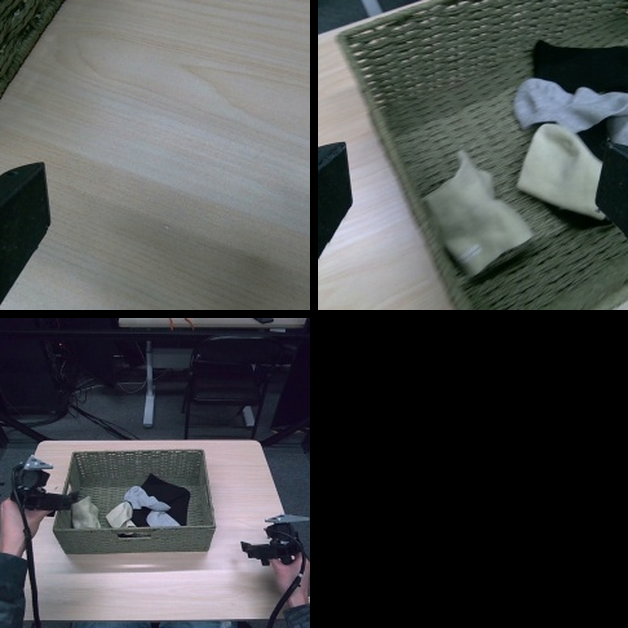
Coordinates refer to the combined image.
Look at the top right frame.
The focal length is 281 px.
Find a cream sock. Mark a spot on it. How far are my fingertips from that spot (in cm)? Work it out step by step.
Where the fingertips would meet: at (481, 159), depth ≈ 11.2 cm
Cream sock: at (476, 219), depth ≈ 23.8 cm
Ahead = object depth - fingertip depth = 23.8 - 11.2 = 12.6 cm
Right of the fingertips ≈ 0.7 cm
Down from the fingertips ≈ 5.2 cm
Straight-line distance = sqrt(ahead^2 + right^2 + down^2) = sqrt(12.6^2 + 0.7^2 + 5.2^2) = 13.6 cm
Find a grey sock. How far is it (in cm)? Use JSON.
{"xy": [570, 107], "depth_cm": 29.7}
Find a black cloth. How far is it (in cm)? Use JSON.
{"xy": [596, 64], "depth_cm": 35.0}
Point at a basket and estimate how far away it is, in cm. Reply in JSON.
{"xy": [441, 78], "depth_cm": 33.1}
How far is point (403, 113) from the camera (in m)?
0.332
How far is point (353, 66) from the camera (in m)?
0.216
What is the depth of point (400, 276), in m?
0.257
